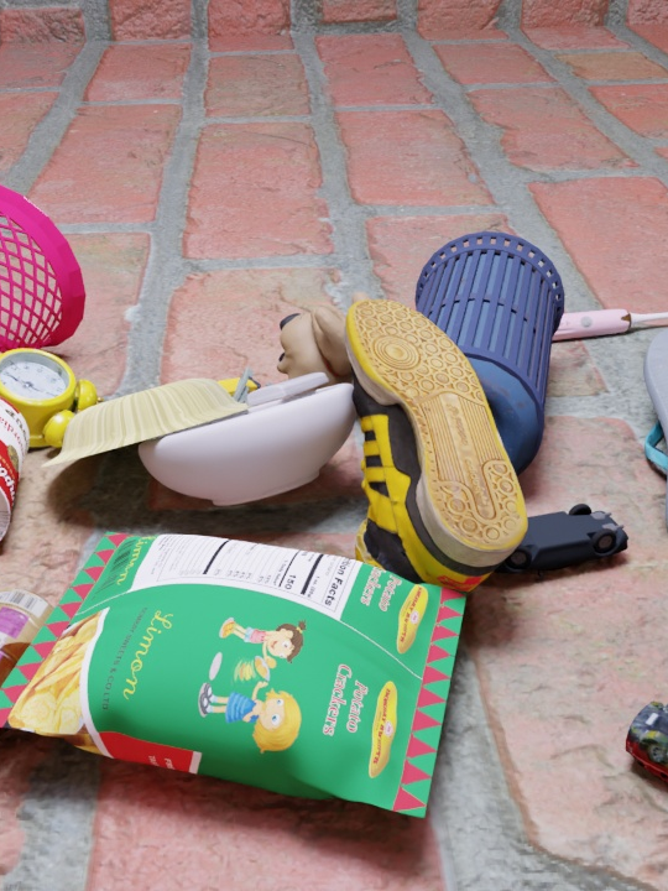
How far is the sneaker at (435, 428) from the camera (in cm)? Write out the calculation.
Edge pixels: (409, 307), (424, 583)
Real span across the line of sight ~ 20.1 cm
Span in the image = sqrt((424 - 409)**2 + (583 - 307)**2) = 276 px
Focal length ~ 1140 px
Depth = focal length * real span / span in the image = 1140 * 20.1 / 276 = 83.0 cm
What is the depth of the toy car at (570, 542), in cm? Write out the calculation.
Edge pixels: (497, 569), (628, 536)
Real span across the line of sight ~ 9.9 cm
Span in the image = sqrt((628 - 497)**2 + (569 - 536)**2) = 135 px
Depth = focal length * real span / span in the image = 1140 * 9.9 / 135 = 83.6 cm
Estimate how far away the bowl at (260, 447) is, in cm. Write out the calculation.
Edge pixels: (154, 478), (353, 387)
Real span across the line of sight ~ 17.2 cm
Span in the image = sqrt((353 - 154)**2 + (478 - 387)**2) = 219 px
Depth = focal length * real span / span in the image = 1140 * 17.2 / 219 = 89.5 cm
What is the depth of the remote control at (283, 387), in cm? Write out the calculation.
Edge pixels: (247, 402), (329, 377)
Real span across the line of sight ~ 7.0 cm
Span in the image = sqrt((329 - 247)**2 + (402 - 377)**2) = 86 px
Depth = focal length * real span / span in the image = 1140 * 7.0 / 86 = 92.8 cm
